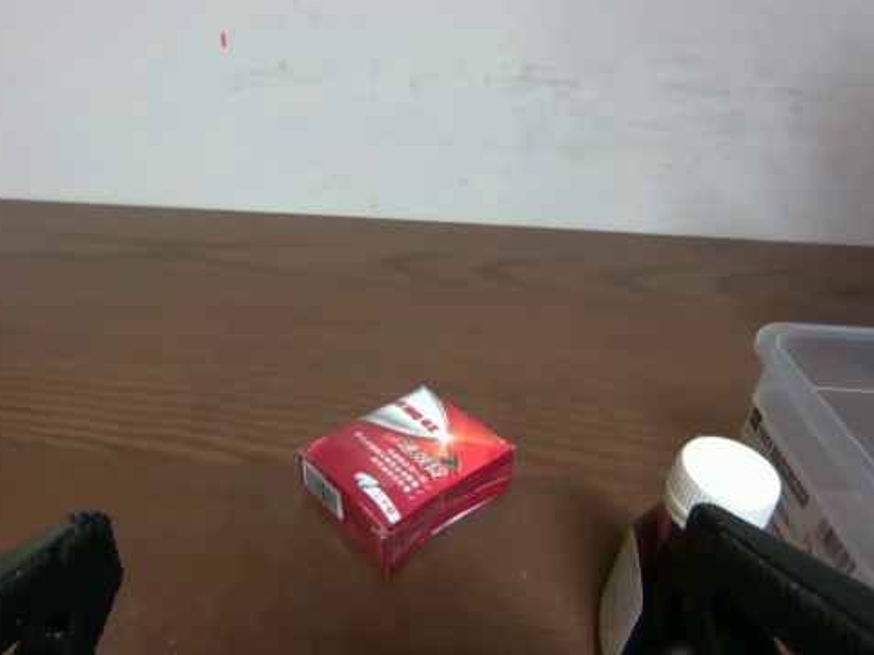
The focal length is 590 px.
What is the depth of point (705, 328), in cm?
46.1
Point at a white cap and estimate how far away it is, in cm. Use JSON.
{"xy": [721, 475], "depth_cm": 18.4}
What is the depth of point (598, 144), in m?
0.576
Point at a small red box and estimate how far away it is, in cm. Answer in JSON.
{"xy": [406, 470], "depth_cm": 28.0}
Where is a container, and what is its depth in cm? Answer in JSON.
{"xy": [847, 463], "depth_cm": 22.1}
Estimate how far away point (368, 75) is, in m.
0.564
